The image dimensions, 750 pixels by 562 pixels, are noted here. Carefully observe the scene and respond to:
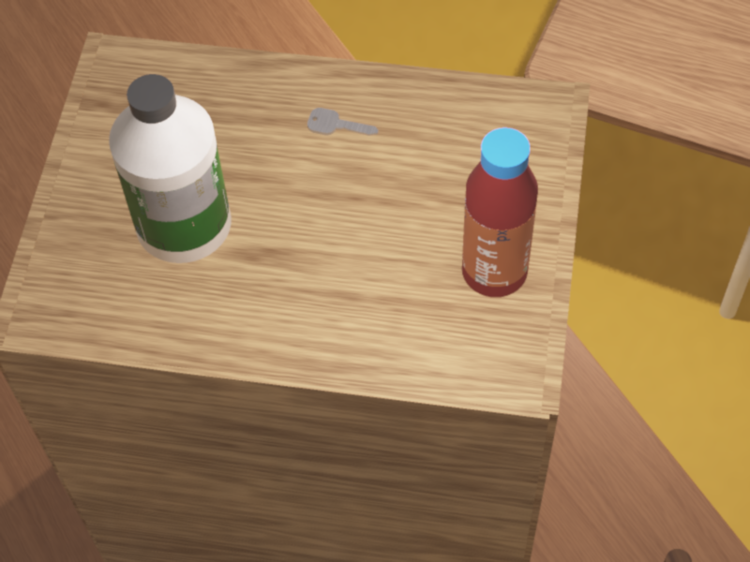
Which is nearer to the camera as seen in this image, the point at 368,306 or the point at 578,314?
the point at 368,306

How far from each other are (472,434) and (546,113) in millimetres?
257

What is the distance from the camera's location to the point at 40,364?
3.294 feet

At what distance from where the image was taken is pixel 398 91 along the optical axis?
1.10m

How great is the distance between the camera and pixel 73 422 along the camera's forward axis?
42.68 inches

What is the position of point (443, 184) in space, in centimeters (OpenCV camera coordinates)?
(5.0, -7.0, 105.5)

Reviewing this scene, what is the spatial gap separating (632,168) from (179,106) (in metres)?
1.84

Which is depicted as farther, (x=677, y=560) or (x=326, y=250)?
(x=677, y=560)

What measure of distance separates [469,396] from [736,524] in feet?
4.82

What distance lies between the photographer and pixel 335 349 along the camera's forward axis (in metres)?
0.99

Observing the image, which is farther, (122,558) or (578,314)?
(578,314)

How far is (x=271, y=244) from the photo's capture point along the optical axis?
1.03 meters

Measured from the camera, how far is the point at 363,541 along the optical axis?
1209 millimetres

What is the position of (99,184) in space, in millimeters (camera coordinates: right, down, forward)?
(-203, -72, 1063)

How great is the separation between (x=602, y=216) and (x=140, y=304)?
170.9 centimetres

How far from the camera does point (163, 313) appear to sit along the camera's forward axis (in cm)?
100.5

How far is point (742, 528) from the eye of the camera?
7.549ft

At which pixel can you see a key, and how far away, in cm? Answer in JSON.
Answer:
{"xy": [334, 123], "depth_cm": 108.2}
